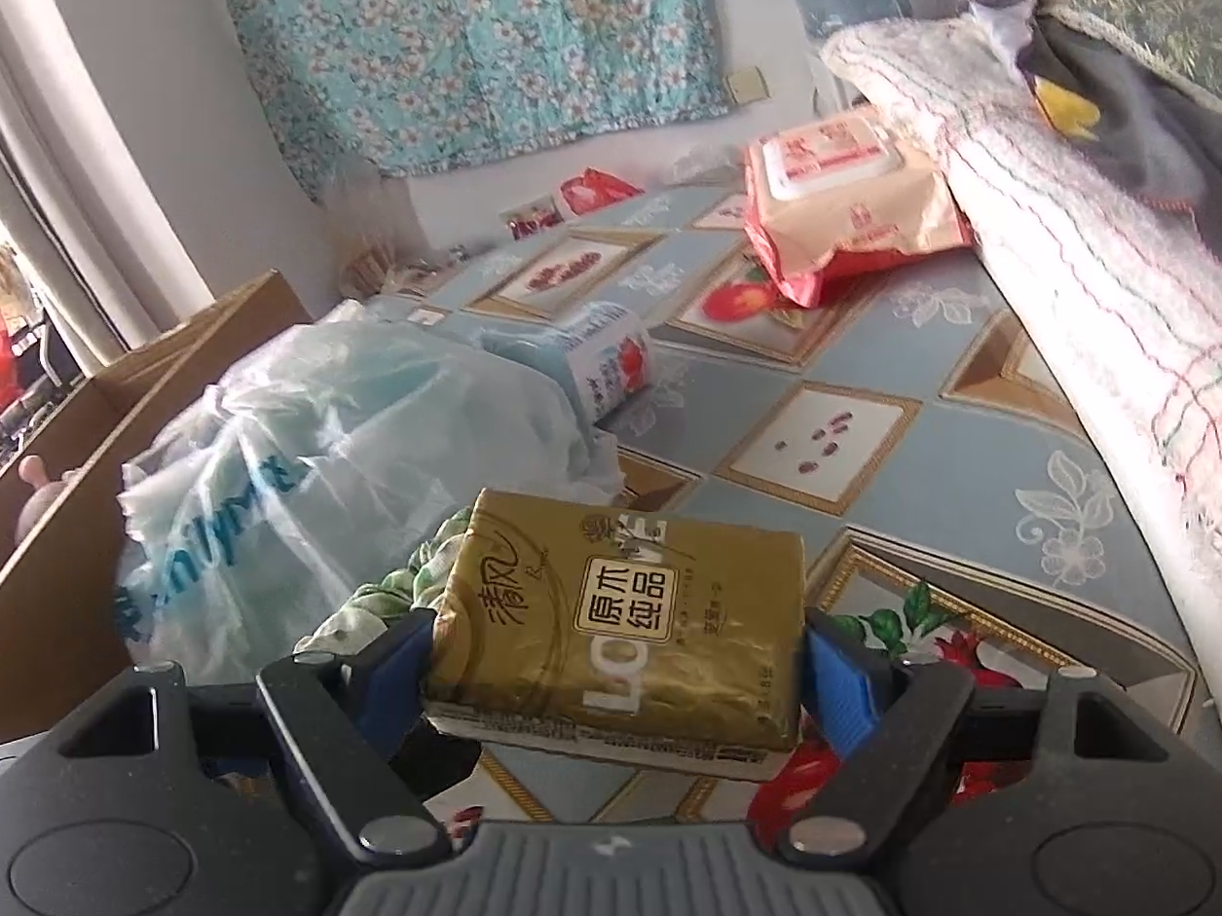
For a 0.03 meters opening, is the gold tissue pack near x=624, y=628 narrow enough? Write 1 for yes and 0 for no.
0

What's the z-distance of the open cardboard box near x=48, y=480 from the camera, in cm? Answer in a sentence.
In camera coordinates, the open cardboard box near x=48, y=480 has a depth of 44.9 centimeters.

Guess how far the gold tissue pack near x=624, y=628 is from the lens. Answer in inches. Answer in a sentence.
The gold tissue pack near x=624, y=628 sits 4.5 inches from the camera.

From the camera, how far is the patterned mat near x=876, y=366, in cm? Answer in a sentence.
The z-distance from the camera to the patterned mat near x=876, y=366 is 33.0 centimeters.

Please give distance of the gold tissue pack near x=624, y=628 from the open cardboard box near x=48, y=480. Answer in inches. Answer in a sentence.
Going straight from the gold tissue pack near x=624, y=628 to the open cardboard box near x=48, y=480 covers 21.9 inches.

